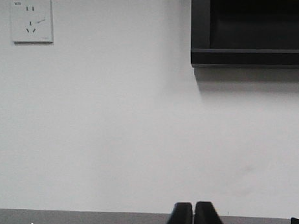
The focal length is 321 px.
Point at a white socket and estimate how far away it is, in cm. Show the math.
Position in the image: (32, 21)
Edge pixels: (10, 22), (52, 22)
Span in the image = 52 - 10 = 42 px
True span ~ 8.9 cm
Depth = focal length * true span / span in the image = 321 * 8.9 / 42 = 68.0 cm
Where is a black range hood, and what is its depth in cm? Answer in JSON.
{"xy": [298, 33], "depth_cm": 64.9}
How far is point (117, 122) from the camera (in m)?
0.720
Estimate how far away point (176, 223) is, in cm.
9.8
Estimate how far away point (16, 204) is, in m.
0.746
